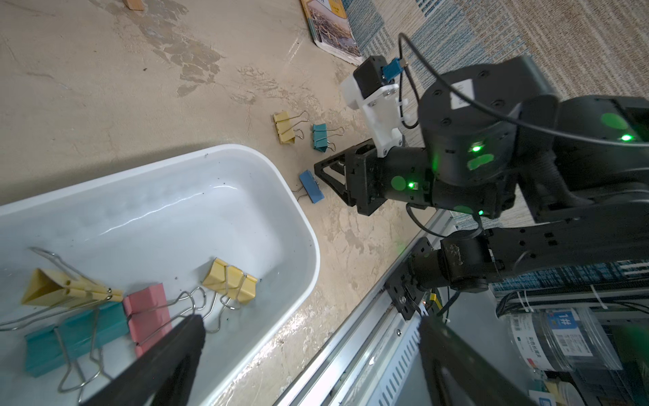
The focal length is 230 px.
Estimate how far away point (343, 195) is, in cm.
30.5
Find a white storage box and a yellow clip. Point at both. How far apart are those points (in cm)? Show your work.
White storage box: pixel (143, 226), depth ≈ 21.4 cm
Yellow clip: pixel (244, 295), depth ≈ 23.0 cm
Difference in the image plane ≈ 11.3 cm
Depth difference = 23.0 - 21.4 = 1.6 cm
Straight-line distance = sqrt(difference in the image plane^2 + depth difference^2) = sqrt(11.3^2 + 1.6^2) = 11.4 cm
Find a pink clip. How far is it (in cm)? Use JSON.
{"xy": [145, 322], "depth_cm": 18.4}
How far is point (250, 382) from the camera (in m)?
0.23
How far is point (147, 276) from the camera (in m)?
0.20
